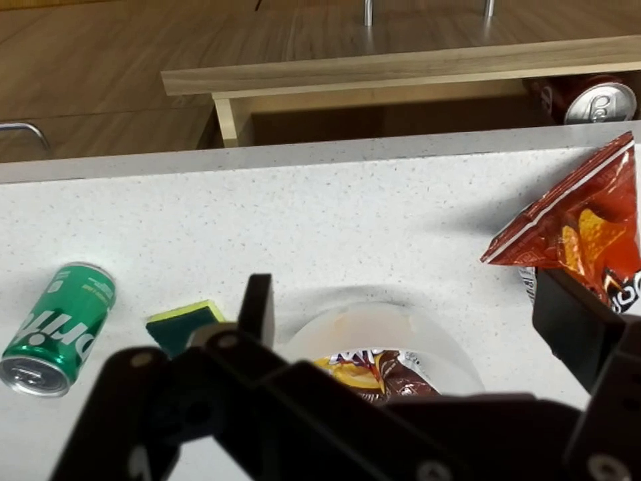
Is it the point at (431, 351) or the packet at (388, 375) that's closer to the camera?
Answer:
the point at (431, 351)
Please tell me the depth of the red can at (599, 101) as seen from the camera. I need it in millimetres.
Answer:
about 390 millimetres
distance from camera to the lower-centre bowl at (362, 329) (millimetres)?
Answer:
about 390 millimetres
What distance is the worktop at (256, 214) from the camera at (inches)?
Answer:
about 15.7 inches
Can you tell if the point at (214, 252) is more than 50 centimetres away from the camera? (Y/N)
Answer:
N
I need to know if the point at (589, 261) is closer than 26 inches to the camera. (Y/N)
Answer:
Y
